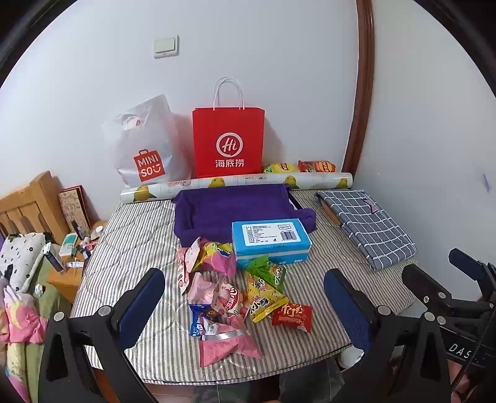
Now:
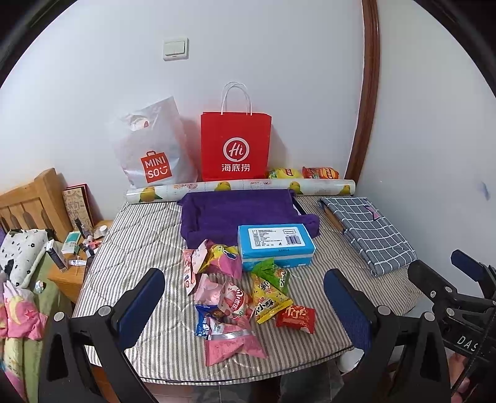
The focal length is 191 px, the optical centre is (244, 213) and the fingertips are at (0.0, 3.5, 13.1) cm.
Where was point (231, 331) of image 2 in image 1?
[225, 331]
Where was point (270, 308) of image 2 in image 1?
[265, 306]
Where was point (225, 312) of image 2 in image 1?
[219, 311]
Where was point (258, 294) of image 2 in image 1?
[252, 292]
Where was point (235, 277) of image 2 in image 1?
[229, 275]
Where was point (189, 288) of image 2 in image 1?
[183, 287]
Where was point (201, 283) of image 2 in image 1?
[195, 282]
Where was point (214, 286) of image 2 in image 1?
[207, 285]
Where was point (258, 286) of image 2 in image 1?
[252, 284]
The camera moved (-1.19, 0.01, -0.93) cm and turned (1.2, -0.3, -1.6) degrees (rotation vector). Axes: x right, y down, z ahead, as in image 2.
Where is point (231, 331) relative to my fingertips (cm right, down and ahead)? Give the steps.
Match in image 1: (225, 331)
Lens distortion: too large to triangulate
Depth ~ 23.5 cm
Right of the camera ~ -1.9 cm
Down from the camera ~ 17.0 cm
Offset = (right, down, depth) - fingertips = (-1.9, 17.0, 23.5) - (0.0, 3.5, 13.1) = (-1.9, 13.5, 10.4) cm
Between the fingers? no
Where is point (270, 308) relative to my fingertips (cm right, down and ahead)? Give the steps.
Match in image 1: (265, 306)
Lens distortion: small
Without the rotation = (265, 306) rotated by (-1.2, 0.3, 1.6) degrees = (264, 312)
Shift in x = 264 - 270 = -6 px, too small to triangulate
Depth ~ 29.9 cm
Right of the camera ~ 4.6 cm
Down from the camera ~ 16.4 cm
Offset = (right, down, depth) - fingertips = (4.6, 16.4, 29.9) - (0.0, 3.5, 13.1) = (4.6, 12.9, 16.8) cm
Between the fingers? no
